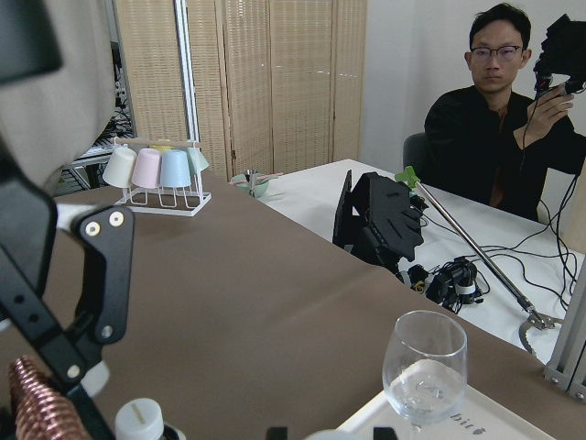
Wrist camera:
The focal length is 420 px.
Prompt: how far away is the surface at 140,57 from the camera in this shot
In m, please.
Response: 1.663 m

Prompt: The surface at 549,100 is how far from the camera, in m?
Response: 1.125 m

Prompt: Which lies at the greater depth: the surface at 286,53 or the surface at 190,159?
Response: the surface at 286,53

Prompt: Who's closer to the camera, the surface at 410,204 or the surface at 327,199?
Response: the surface at 410,204

